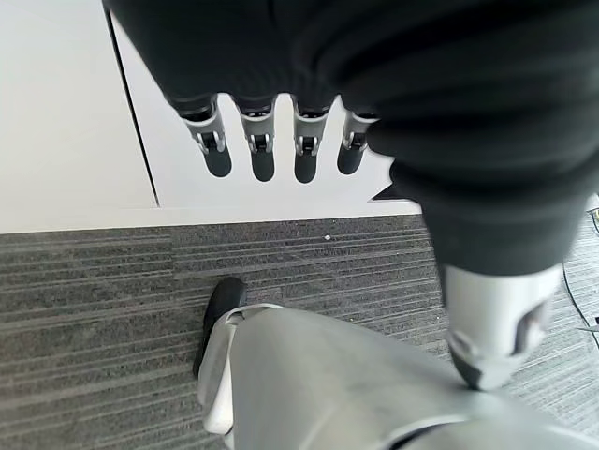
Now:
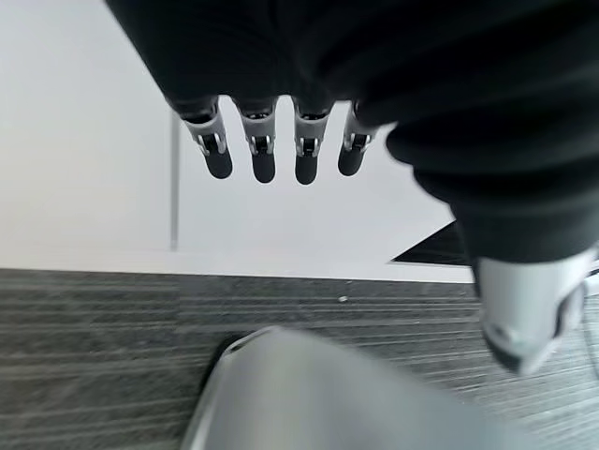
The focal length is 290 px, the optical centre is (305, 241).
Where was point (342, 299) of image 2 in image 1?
[326, 238]
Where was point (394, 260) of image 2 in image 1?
[374, 198]
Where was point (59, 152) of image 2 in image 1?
[26, 131]
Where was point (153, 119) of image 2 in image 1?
[109, 94]
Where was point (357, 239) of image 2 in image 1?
[334, 183]
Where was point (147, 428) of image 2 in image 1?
[163, 357]
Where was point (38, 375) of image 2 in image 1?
[60, 324]
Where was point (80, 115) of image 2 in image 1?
[38, 97]
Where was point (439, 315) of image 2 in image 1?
[418, 245]
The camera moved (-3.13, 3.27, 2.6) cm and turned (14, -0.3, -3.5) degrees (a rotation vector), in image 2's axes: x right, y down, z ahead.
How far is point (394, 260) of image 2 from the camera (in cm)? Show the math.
In image 1: (374, 198)
Lens distortion: small
Without the rotation = (374, 198) rotated by (-14, 0.3, 3.5) degrees = (376, 274)
Shift in x = 376 - 394 = -18 px
Pixels from centre = 376 - 305 = 71 px
Depth = (focal length · move right - pixels from centre · move ahead) / shift = (290 · (-3.13) - 71 · 2.6) / (-18) = (-907.7 - 184.6) / (-18) = -1092.3 / (-18) = 60.7 cm
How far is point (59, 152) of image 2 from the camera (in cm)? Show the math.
In image 1: (26, 131)
Lens distortion: small
Without the rotation = (26, 131) rotated by (-14, 0.3, 3.5) degrees = (51, 192)
Shift in y = 192 - 152 = 40 px
Pixels from centre = 192 - 241 = -49 px
Depth = (focal length · move down - pixels from centre · move ahead) / shift = (290 · 3.27 - (-49) · 2.6) / 40 = (948.3 - (-127.4)) / 40 = 1075.7 / 40 = 26.9 cm
